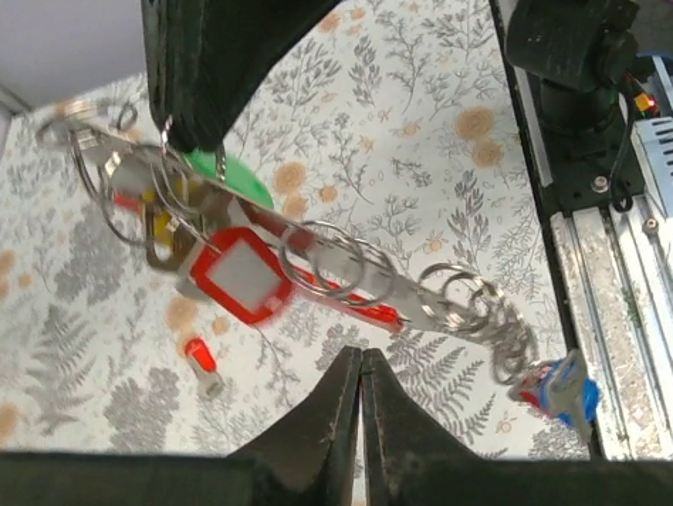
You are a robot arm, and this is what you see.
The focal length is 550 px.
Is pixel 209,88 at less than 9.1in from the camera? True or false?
True
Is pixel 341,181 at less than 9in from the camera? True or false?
False
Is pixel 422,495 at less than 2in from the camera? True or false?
True
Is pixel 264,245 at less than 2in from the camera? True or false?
False
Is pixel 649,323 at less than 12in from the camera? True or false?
False
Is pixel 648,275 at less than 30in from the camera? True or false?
True
